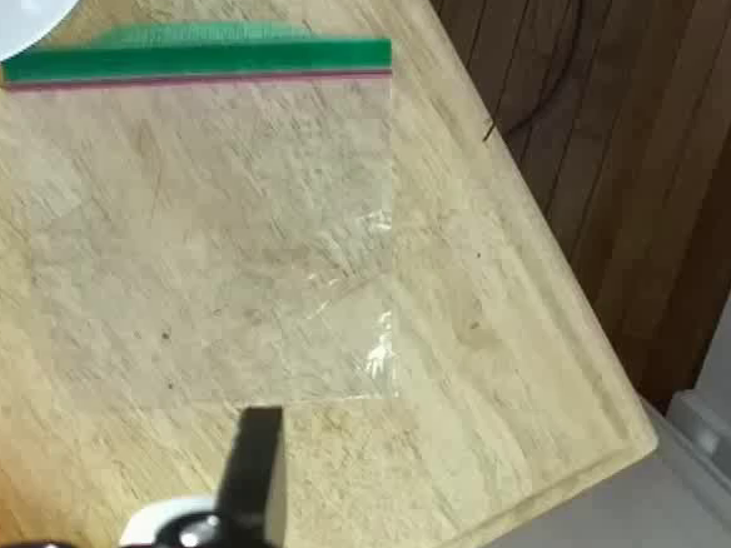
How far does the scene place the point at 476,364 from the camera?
0.448 metres

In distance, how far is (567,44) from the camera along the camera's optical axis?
1249 mm

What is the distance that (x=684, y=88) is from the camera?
4.194 ft

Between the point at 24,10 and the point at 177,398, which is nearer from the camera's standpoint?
the point at 24,10

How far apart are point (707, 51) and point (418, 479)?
1.002 metres

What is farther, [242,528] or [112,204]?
[112,204]

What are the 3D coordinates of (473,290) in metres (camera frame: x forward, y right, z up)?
(0.439, 0.052, -0.008)

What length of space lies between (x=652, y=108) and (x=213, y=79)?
998 mm

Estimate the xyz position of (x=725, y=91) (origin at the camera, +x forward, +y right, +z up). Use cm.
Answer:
(128.5, 49.4, 24.8)

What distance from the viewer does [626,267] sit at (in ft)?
4.415

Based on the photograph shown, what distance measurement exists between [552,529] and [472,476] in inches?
13.17

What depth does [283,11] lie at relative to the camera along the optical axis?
405 millimetres

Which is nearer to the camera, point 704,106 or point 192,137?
point 192,137

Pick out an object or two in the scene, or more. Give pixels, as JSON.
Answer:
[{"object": "clear plastic bag", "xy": [225, 230]}]

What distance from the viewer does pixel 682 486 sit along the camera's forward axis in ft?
3.157

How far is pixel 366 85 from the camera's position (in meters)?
0.414

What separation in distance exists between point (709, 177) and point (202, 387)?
1.058m

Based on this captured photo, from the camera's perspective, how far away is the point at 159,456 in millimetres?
448
